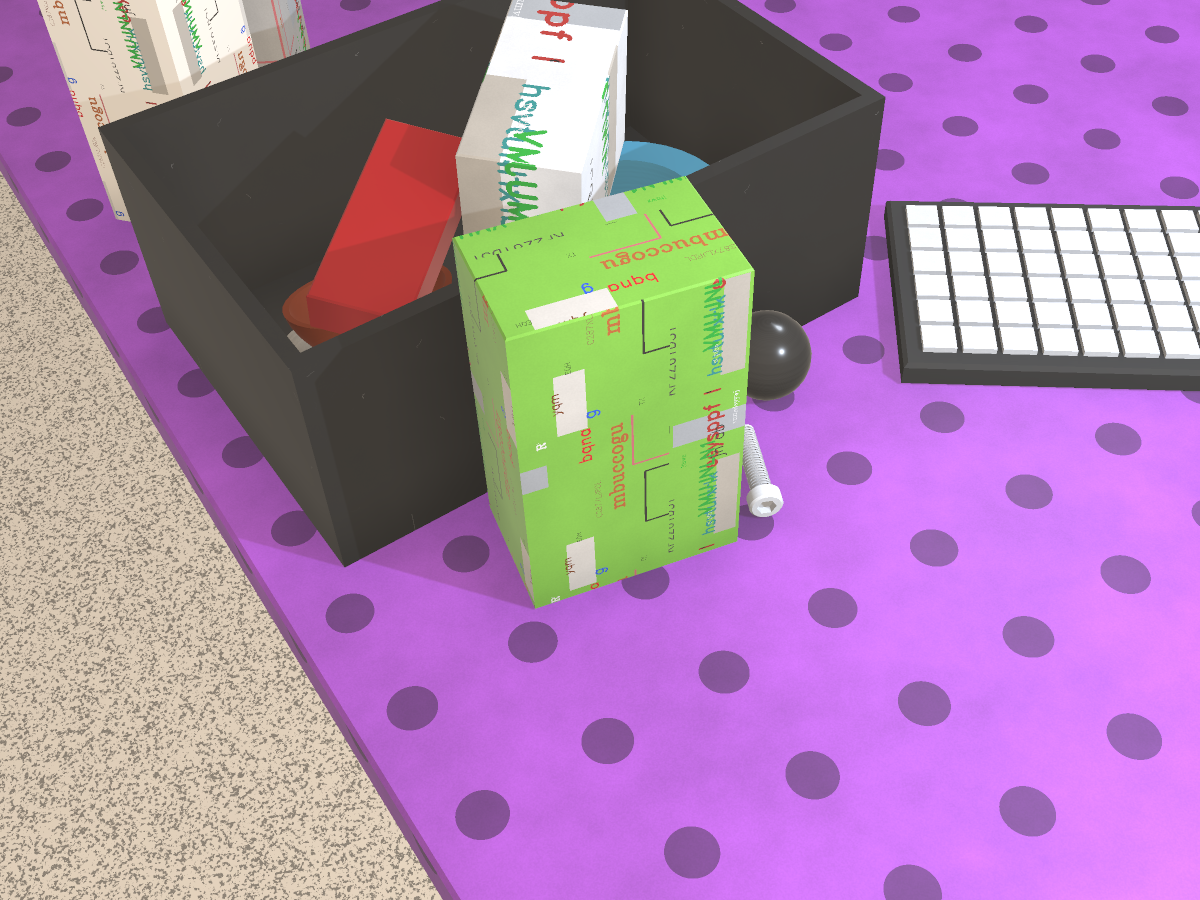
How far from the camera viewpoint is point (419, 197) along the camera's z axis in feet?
2.028

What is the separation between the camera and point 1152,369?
66.0 centimetres

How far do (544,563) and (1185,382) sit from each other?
12.75 inches

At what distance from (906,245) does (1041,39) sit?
0.248m

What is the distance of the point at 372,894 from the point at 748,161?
2.874 ft

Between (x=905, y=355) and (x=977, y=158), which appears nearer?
(x=905, y=355)

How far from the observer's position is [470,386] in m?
0.589

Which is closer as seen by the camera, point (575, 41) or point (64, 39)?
point (575, 41)

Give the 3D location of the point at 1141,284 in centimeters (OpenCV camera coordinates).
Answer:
(27.2, -8.3, 70.1)

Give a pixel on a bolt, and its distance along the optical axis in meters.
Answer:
(758, 479), 0.624 meters

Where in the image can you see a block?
(390, 229)

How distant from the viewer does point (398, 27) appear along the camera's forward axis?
2.268ft

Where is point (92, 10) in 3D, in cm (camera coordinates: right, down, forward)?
(-24.8, -21.5, 68.1)

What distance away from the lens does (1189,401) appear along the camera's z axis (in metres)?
0.664

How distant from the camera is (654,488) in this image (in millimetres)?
566

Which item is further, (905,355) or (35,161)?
(35,161)

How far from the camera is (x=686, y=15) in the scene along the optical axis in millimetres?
726

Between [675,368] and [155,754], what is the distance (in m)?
1.010

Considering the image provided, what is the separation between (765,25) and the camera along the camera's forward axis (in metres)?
0.679
